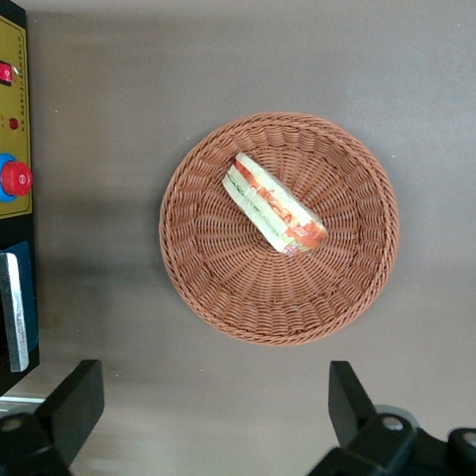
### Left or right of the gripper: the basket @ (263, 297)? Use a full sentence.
For alignment with the basket @ (263, 297), the direction of travel is right.

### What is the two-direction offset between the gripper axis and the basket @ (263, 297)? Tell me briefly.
Go 0.04m right and 0.08m down.

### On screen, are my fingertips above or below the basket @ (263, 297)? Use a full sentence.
The fingertips appear below the basket @ (263, 297) in the picture.

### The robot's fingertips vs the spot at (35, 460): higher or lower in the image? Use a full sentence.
The robot's fingertips are higher in the image.

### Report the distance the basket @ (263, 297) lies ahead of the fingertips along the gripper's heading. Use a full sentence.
The gripper's remaining advance to be level with the basket @ (263, 297) is 0.37m.

